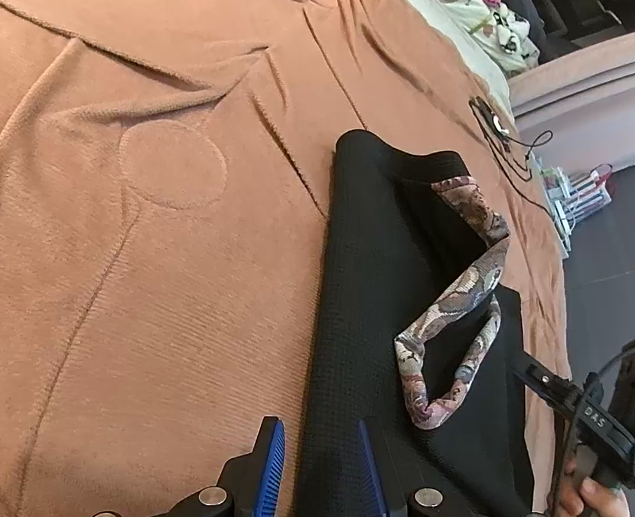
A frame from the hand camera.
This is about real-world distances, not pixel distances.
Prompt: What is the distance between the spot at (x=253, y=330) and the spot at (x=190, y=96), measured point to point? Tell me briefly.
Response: They're about 0.128m apart.

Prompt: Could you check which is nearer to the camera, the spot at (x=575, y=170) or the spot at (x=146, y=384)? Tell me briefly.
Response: The spot at (x=146, y=384) sits closer.

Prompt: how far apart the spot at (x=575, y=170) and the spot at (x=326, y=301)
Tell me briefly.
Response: It's about 1.852m.

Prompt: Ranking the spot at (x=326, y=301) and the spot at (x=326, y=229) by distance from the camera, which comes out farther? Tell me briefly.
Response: It's the spot at (x=326, y=229).

